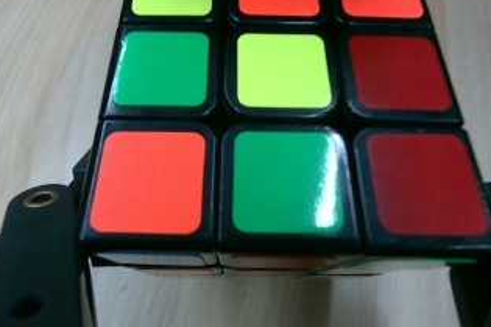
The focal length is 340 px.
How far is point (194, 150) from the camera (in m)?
0.065
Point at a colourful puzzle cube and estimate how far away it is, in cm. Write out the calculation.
Location: (286, 101)
Endpoints: (98, 116), (460, 116)
Span in pixels = 460 - 98 = 362 px
True span ≈ 7.3 cm
Depth = focal length × true span / span in pixels = 340 × 7.3 / 362 = 6.9 cm
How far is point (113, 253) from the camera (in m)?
0.060
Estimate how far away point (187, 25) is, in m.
0.076
